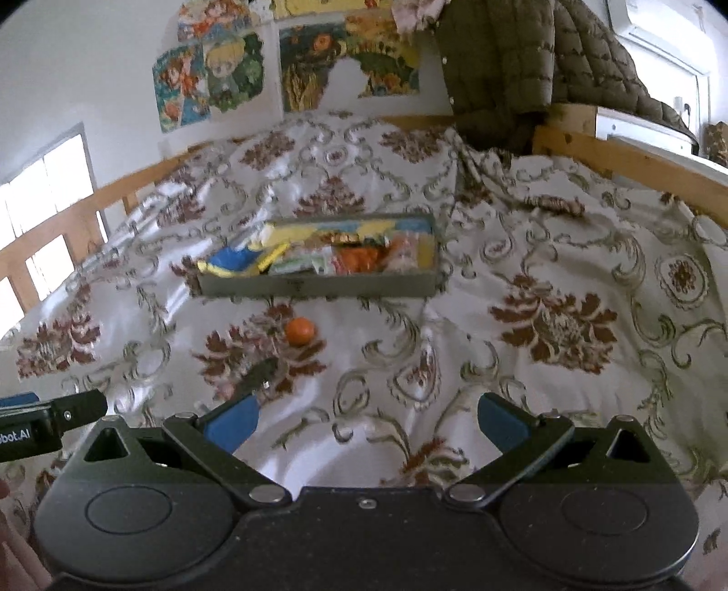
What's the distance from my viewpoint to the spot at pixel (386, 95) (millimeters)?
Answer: 1123 millimetres
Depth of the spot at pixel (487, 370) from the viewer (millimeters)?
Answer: 299 millimetres
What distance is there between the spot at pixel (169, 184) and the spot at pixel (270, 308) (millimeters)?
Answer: 674 millimetres
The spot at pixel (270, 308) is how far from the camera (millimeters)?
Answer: 450 millimetres
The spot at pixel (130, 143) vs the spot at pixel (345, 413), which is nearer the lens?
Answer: the spot at pixel (345, 413)
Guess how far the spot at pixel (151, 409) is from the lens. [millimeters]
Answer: 276 millimetres
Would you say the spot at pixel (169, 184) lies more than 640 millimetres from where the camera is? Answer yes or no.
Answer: yes
